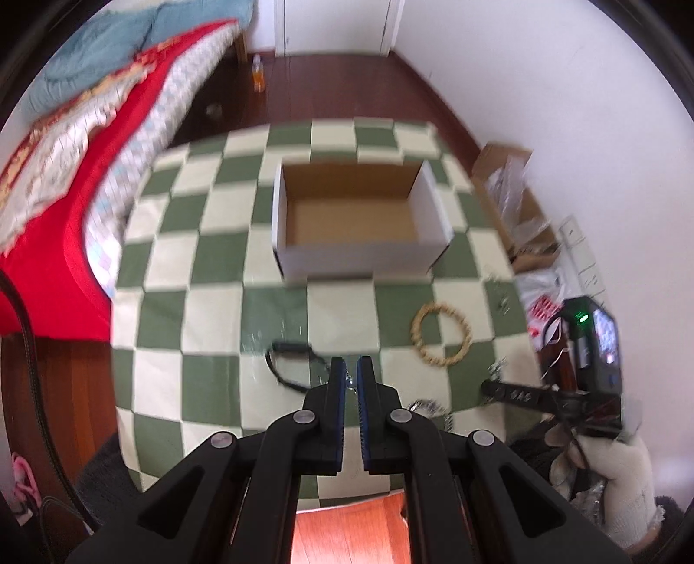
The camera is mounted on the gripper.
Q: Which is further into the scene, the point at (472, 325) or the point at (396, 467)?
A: The point at (472, 325).
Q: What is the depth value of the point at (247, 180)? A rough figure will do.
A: Roughly 349 mm.
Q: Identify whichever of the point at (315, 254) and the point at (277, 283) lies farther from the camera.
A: The point at (277, 283).
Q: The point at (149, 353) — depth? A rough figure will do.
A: Roughly 249 mm.
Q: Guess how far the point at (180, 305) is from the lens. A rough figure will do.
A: Roughly 275 mm.
